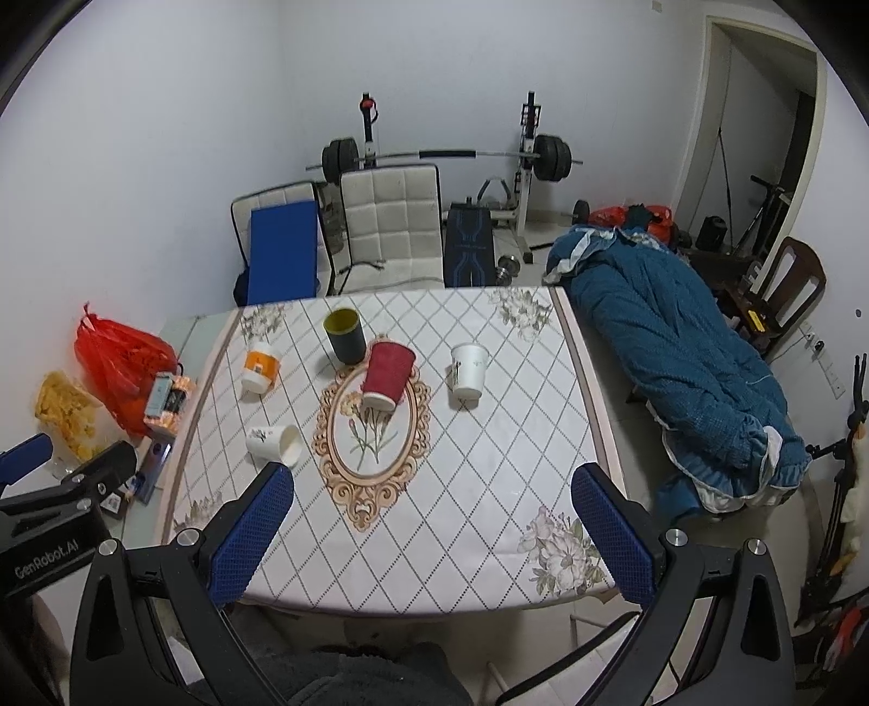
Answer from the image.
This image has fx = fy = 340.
Estimate the physical length of the red cup at (390,364) from the picture. In centimeters, please. Number only.
Answer:
12.2
The red cup at (390,364): how wide? In centimeters, please. Number only.
Answer:
7.1
Can you estimate how long the dark green cup at (342,325) is? In centimeters, please. Number only.
Answer:
11.4
Edge to edge, how wide is the dark green cup at (342,325)? In centimeters, please. Number only.
Answer:
6.3
the depth at the orange-banded white cup at (264,359)? In centimeters, please. Number only.
Answer:
60.9
